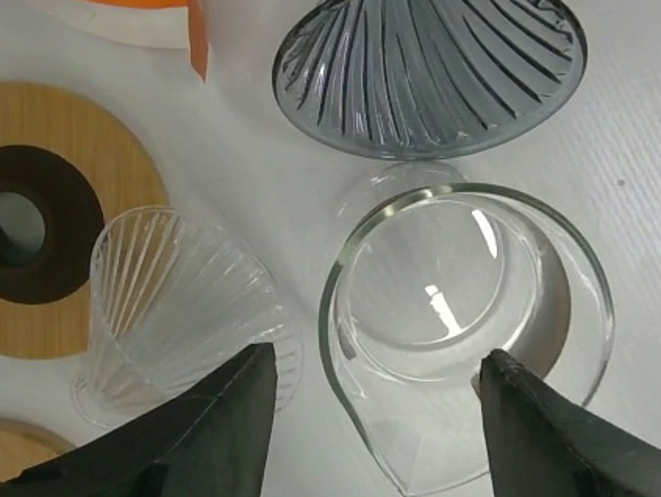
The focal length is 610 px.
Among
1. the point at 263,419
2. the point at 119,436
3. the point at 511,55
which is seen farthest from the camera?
the point at 511,55

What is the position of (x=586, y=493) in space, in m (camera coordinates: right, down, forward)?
(0.031, 0.030, 0.070)

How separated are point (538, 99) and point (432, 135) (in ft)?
0.161

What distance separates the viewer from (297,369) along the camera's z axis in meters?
0.284

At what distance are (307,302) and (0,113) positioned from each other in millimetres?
151

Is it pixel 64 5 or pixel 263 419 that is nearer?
pixel 263 419

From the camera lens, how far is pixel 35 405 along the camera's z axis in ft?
0.960

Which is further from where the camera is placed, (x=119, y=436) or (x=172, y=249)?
(x=172, y=249)

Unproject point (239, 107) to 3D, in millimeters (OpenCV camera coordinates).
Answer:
(-39, -61, 273)

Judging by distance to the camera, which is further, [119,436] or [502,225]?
[502,225]

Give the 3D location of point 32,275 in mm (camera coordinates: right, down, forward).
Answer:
(-128, 12, 269)

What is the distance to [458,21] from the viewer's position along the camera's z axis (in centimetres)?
26.3

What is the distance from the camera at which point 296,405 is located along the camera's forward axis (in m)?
0.286

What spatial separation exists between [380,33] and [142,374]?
0.607 feet

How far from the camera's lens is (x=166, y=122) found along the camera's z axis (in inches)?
10.83

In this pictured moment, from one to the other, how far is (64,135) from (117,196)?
3.3 centimetres

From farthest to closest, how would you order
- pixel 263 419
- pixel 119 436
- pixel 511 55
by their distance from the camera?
1. pixel 511 55
2. pixel 263 419
3. pixel 119 436

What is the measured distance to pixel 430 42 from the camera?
0.869ft

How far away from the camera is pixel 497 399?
12.4 cm

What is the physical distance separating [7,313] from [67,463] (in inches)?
8.83

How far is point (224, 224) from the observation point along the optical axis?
0.279 m

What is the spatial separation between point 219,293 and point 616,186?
18.6cm

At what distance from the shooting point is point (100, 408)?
0.291 meters
